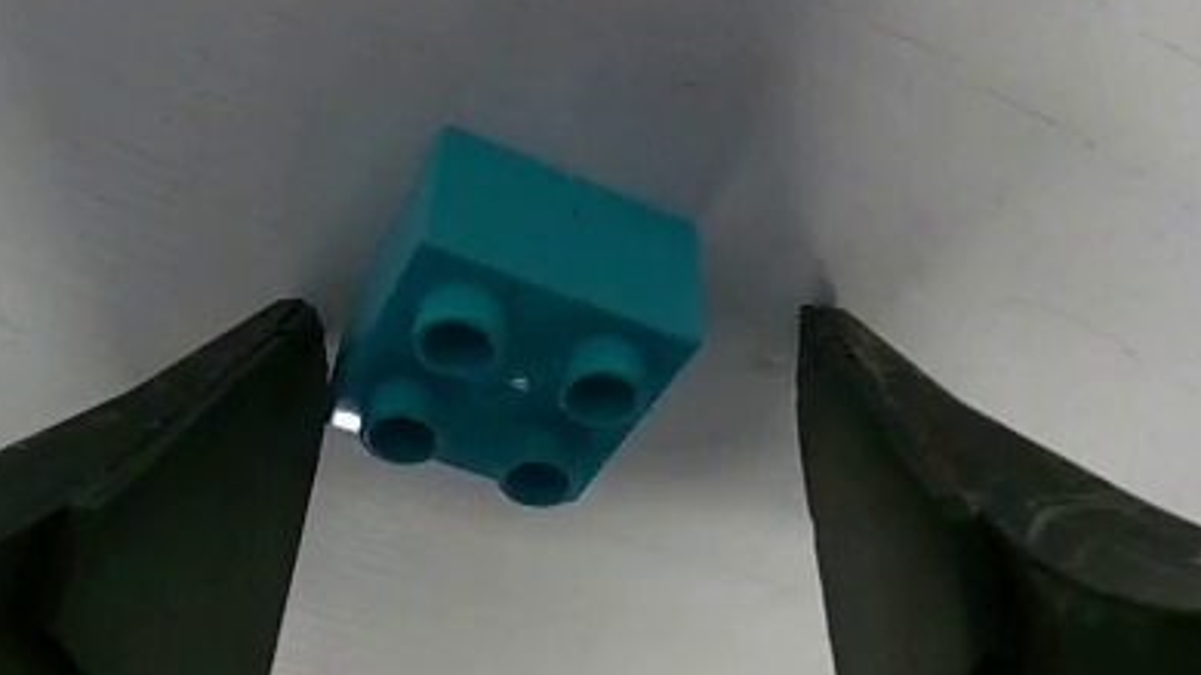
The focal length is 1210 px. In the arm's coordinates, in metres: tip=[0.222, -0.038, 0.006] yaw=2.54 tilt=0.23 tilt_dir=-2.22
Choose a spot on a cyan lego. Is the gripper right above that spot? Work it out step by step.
Cyan lego: pixel (531, 309)
Where the gripper would land: (555, 332)
Error right in the image: about -0.001 m
Error up in the image: about 0.022 m
Image right, in the arm's axes = (cos(yaw), sin(yaw)) = (cos(2.54), sin(2.54)) = (-0.824, 0.566)
Image up, in the arm's axes = (-sin(yaw), cos(yaw)) = (-0.566, -0.824)
Move = error right * image right + error up * image up = -0.001 * (-0.824, 0.566) + 0.022 * (-0.566, -0.824) = (-0.012, -0.019) m
Goal = tip + move = (0.222, -0.038) + (-0.012, -0.019) = (0.210, -0.057) m
Length of the move = sqrt((-0.012)^2 + (-0.019)^2) = 0.022 m
Lined up (within 0.02 m)? 0.022 >= 0.02, so no
